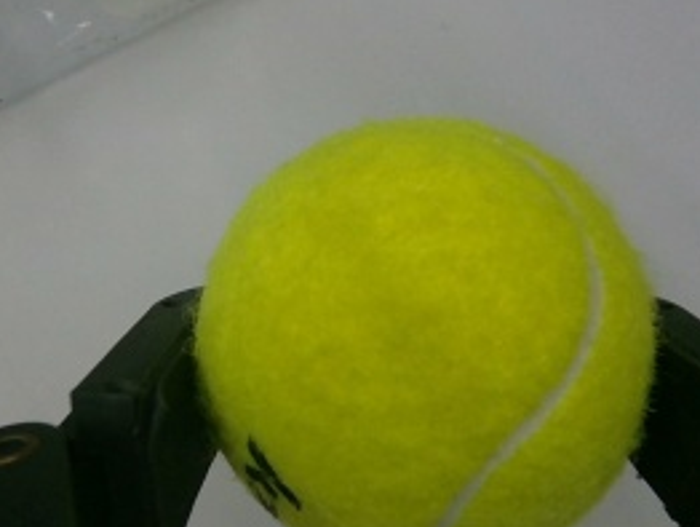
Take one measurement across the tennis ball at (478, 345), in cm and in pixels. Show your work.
Real span ≈ 5.8 cm
Edges: (196, 345), (653, 345)
Span in pixels = 653 - 196 = 457 px
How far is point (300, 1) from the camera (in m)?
0.219
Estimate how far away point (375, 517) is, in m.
0.065
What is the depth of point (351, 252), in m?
0.065
